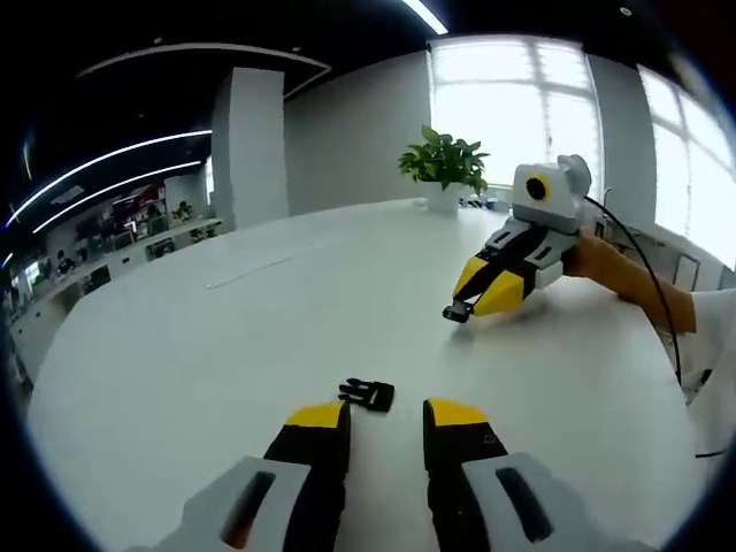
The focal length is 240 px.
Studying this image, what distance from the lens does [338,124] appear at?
251.4 centimetres

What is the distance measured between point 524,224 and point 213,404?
0.308 meters

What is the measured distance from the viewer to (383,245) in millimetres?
437

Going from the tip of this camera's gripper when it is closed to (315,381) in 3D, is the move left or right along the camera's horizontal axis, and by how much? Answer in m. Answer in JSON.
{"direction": "left", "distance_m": 0.037}

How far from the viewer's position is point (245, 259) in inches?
15.80

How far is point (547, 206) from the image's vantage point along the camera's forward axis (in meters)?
0.172

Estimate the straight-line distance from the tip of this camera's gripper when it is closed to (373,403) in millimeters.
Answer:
14

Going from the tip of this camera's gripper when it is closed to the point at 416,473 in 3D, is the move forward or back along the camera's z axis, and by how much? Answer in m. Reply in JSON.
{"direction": "back", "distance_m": 0.037}

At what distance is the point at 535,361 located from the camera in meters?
0.147

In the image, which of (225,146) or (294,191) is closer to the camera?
(225,146)

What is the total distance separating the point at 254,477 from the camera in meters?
0.048

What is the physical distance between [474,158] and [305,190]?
2883 millimetres

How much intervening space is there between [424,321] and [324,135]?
327.5cm

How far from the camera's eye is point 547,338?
16.9cm

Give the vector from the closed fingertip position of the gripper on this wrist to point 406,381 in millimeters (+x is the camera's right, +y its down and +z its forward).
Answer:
(20, 8, 20)

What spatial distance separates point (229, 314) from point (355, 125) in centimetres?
293.6

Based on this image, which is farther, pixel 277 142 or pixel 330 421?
pixel 277 142

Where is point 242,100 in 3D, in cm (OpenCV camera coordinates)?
(-144.0, -199.1, 168.9)

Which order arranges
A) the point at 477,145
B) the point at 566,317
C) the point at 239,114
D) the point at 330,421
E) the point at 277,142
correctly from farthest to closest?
the point at 277,142
the point at 239,114
the point at 477,145
the point at 566,317
the point at 330,421

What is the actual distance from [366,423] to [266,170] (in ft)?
9.253

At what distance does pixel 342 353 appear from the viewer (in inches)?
6.74

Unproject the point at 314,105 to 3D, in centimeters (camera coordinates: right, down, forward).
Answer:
(-87.2, -251.6, 256.3)

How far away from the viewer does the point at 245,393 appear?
130mm

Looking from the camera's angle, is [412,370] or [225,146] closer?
[412,370]

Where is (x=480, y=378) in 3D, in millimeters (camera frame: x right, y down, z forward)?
(66, 59, 141)

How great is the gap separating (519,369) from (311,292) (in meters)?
0.218

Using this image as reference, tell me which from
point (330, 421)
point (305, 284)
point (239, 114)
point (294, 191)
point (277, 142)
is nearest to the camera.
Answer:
point (330, 421)
